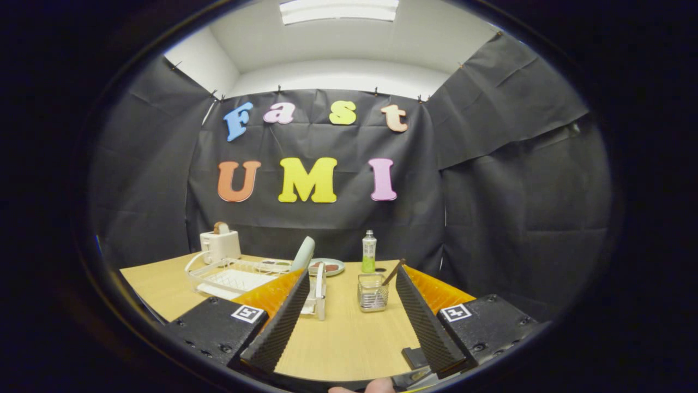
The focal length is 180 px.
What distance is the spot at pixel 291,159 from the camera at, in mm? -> 1031
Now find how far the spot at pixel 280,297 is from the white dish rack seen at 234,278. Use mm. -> 568
